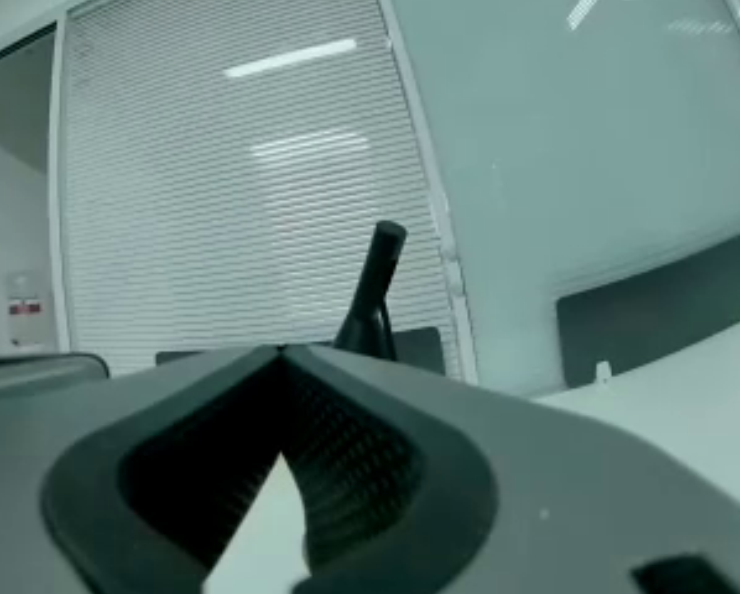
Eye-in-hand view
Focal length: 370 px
**From this vantage point, how far off is the lamp at (x=374, y=280), in cm? Answer in a sentence.**
The z-distance from the camera to the lamp at (x=374, y=280) is 54.8 centimetres.

**From this vantage point, how far off is pixel (x=612, y=90), in cm? Answer in a sentence.**
The z-distance from the camera to pixel (x=612, y=90) is 90.0 centimetres.

**From this vantage point, how far off is pixel (x=600, y=144), in cm? Answer in a sentence.**
The z-distance from the camera to pixel (x=600, y=144) is 92.7 centimetres.

**From this vantage point, how far off is pixel (x=389, y=211), in cm? Answer in a sentence.**
The z-distance from the camera to pixel (x=389, y=211) is 98.7 centimetres.

**From this vantage point, how far off is pixel (x=209, y=278), in cm? Answer in a sentence.**
The z-distance from the camera to pixel (x=209, y=278) is 103.0 centimetres.

**From this vantage point, how far off is pixel (x=65, y=350), in cm? Answer in a sentence.**
The z-distance from the camera to pixel (x=65, y=350) is 106.9 centimetres.

**Need depth of pixel (x=451, y=144) from the camera. I need it in cm. Answer in a sentence.**
Pixel (x=451, y=144) appears at a camera distance of 94.9 centimetres.

